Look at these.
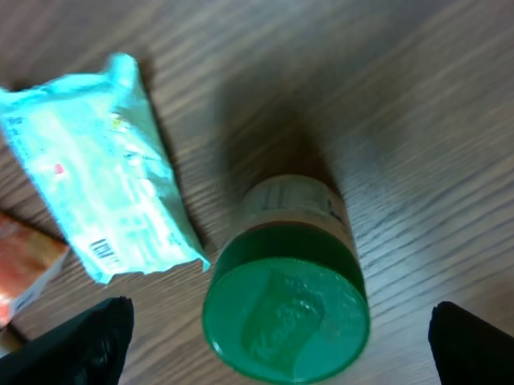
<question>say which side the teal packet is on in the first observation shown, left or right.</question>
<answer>left</answer>
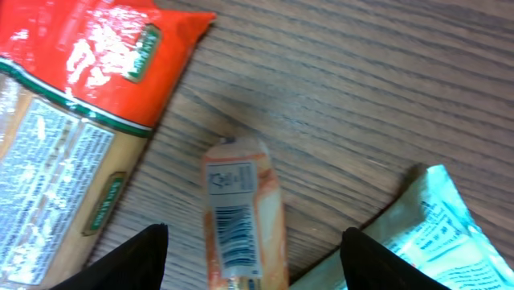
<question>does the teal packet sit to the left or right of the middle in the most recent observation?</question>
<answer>right</answer>
